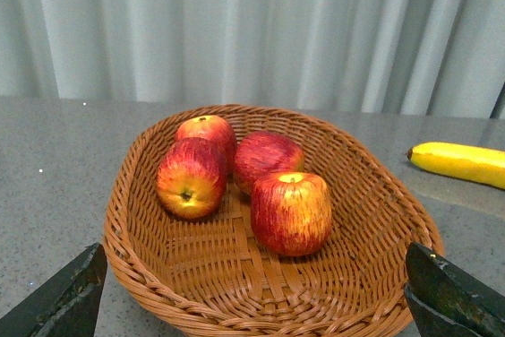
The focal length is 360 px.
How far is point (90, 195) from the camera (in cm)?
38.8
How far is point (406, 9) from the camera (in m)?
0.578
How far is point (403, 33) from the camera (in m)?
0.610
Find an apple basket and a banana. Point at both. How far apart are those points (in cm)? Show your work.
Apple basket: at (270, 314), depth ≈ 24.9 cm
Banana: at (462, 161), depth ≈ 43.2 cm
Offset in the image plane ≈ 28.5 cm
Depth offset = 43.2 - 24.9 = 18.3 cm
Distance = √(offset in the image plane² + depth offset²) = √(28.5² + 18.3²) = 33.9 cm
